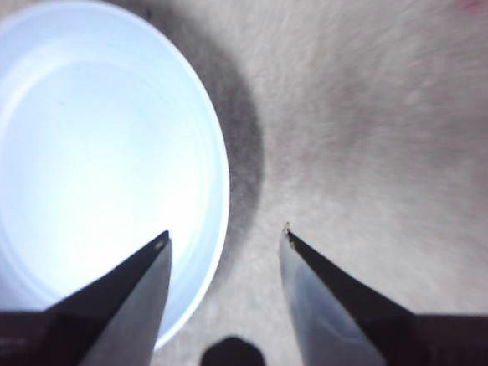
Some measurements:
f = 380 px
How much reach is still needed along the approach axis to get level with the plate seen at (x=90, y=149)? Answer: 11.8 cm
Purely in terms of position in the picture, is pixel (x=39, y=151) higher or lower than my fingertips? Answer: higher
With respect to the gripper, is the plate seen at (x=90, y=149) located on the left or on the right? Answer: left
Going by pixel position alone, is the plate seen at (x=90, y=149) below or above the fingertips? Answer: above
